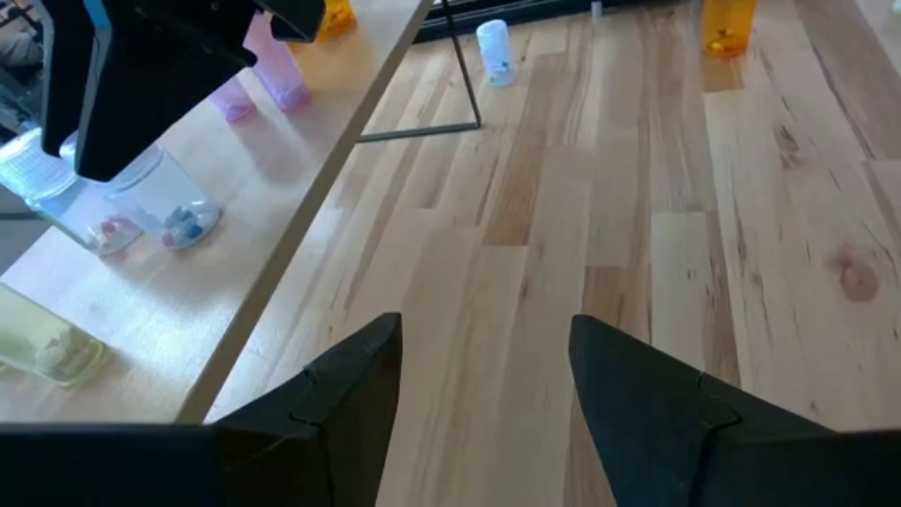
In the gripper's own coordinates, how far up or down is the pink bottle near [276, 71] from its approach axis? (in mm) You'd move 68 millimeters up.
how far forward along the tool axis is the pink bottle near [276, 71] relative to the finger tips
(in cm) The pink bottle near [276, 71] is 20.1 centimeters ahead.
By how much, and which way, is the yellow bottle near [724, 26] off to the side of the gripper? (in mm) Best guess: 236 millimeters to the right.
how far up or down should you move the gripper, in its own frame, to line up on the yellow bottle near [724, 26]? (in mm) Move the gripper 113 millimeters up.
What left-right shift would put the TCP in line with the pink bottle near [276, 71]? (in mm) Just about 119 millimeters to the left.
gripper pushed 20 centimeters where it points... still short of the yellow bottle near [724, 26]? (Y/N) Y.
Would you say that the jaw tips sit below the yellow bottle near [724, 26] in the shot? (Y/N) Y.
